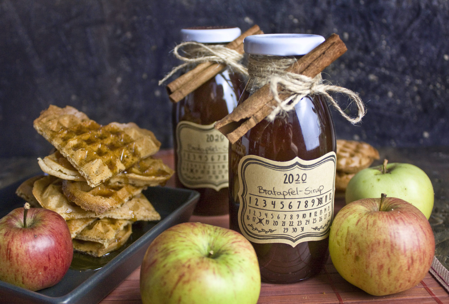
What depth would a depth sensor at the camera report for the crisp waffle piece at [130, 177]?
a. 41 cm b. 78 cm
a
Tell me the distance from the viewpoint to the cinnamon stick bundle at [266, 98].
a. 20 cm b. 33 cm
b
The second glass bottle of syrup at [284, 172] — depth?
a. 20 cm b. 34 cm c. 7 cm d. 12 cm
b
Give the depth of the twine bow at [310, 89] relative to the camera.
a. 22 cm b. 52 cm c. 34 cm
c
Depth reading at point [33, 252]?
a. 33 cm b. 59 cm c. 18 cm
a
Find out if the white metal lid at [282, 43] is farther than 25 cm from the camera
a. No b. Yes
b
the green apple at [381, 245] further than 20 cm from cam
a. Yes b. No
a
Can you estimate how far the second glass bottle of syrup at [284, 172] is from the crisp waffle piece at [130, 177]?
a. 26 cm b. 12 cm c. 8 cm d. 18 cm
b
